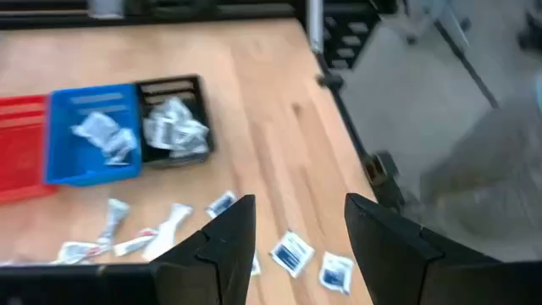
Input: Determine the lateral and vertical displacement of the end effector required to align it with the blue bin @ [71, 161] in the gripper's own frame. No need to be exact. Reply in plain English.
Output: Move 31 cm left and 9 cm down.
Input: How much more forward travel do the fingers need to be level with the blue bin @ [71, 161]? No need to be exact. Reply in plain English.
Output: Around 28 cm to go.
